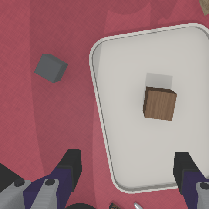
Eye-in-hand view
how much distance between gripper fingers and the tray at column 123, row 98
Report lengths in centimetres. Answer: 20.1 cm from the fingertips.
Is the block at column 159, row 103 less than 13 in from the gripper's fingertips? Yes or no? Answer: yes
